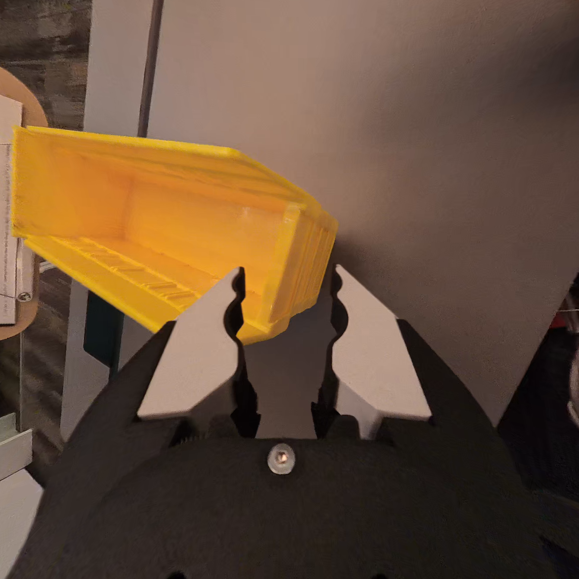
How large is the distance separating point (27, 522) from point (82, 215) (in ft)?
10.982

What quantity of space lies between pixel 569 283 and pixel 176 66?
55.4 cm

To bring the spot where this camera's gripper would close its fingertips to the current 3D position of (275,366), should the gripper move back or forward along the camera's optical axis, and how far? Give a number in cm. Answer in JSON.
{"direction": "forward", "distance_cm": 19.3}

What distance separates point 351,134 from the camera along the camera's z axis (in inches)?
10.91

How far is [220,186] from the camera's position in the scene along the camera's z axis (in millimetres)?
194

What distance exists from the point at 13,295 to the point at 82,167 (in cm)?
21.1

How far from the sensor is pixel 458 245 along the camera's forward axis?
247 mm

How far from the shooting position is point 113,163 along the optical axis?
0.261 metres

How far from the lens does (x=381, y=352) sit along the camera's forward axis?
7.9 cm

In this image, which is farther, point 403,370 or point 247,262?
point 247,262

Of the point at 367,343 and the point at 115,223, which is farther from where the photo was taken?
the point at 115,223

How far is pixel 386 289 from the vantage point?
27.8 centimetres

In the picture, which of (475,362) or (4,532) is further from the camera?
(4,532)

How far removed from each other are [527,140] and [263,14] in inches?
13.18

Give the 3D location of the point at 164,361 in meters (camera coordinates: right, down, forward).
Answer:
(-0.039, 0.023, 0.076)

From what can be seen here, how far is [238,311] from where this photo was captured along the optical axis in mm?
108

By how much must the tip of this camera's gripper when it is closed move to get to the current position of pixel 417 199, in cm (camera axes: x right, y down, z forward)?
(13.6, -8.1, 10.5)

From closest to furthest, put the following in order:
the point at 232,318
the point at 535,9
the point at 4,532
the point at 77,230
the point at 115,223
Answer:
the point at 232,318 → the point at 535,9 → the point at 77,230 → the point at 115,223 → the point at 4,532

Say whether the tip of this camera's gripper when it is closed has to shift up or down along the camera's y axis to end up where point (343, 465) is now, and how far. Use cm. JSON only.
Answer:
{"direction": "down", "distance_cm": 5.0}

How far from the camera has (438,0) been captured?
0.235 metres

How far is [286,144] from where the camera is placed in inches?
12.13

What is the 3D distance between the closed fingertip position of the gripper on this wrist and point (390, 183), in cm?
18.9

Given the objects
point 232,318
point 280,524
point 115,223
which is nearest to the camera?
point 280,524

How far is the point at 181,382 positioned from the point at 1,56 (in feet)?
11.125

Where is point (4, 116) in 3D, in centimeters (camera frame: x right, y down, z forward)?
(-32.7, -19.8, 27.8)

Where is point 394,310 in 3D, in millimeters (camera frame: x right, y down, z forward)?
(120, 24, 277)

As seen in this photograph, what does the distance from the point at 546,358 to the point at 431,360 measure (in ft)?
1.232
